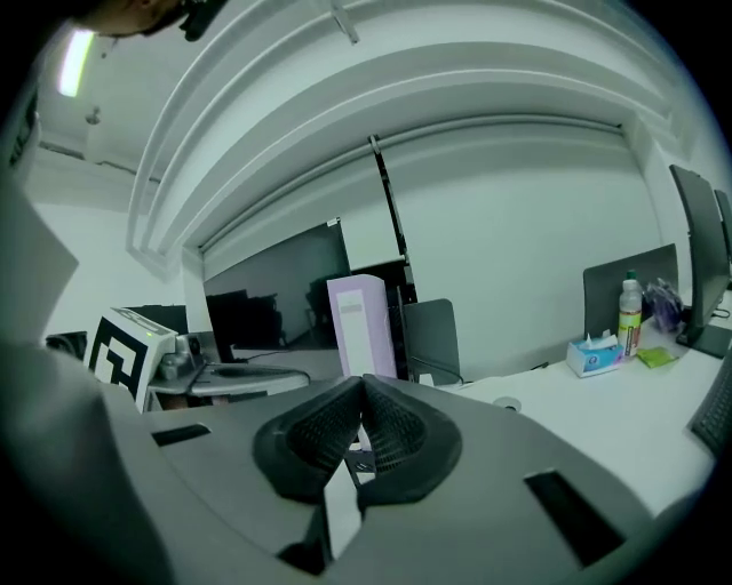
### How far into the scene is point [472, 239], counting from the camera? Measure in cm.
Point [472, 239] sits about 60.1cm away.

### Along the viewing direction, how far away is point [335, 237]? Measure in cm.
Around 33.0cm.

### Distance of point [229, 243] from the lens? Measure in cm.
The camera is 113.7cm from point [229, 243].

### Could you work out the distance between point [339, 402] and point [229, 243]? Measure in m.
That's roughly 1.549m.

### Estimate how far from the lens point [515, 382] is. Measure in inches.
Around 13.0in.

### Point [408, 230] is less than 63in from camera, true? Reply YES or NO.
YES

